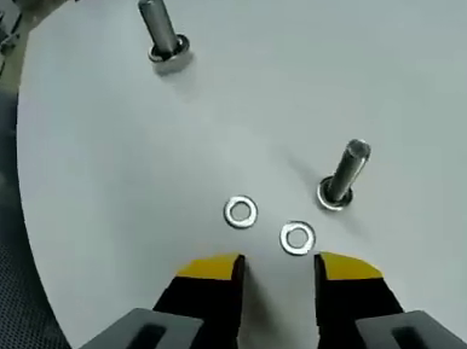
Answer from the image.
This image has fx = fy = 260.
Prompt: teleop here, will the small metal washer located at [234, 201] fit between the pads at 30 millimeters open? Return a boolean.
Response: True

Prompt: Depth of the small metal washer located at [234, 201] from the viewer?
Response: 143 millimeters.

